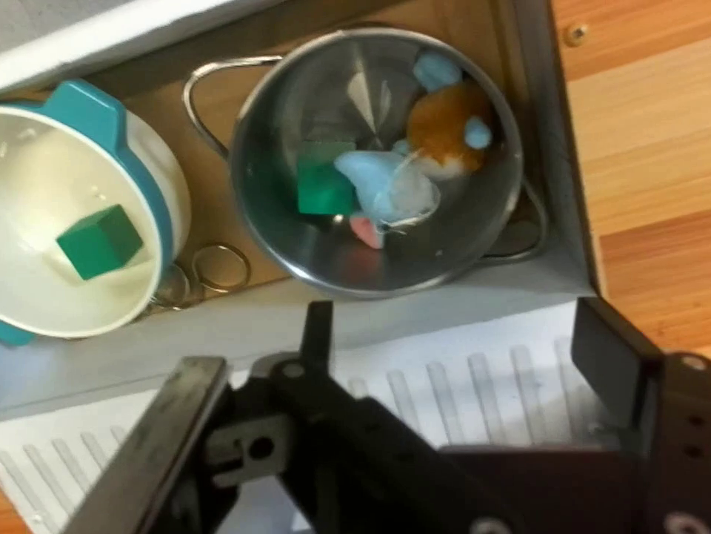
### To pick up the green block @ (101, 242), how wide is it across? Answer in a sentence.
The true width of the green block @ (101, 242) is 1.5 in.

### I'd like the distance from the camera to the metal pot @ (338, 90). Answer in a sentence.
The picture puts the metal pot @ (338, 90) at a depth of 10.6 in.

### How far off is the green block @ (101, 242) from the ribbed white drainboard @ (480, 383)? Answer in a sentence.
In the real scene, the ribbed white drainboard @ (480, 383) and the green block @ (101, 242) are separated by 8.6 in, point to point.

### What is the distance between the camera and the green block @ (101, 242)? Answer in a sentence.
The depth of the green block @ (101, 242) is 12.0 in.

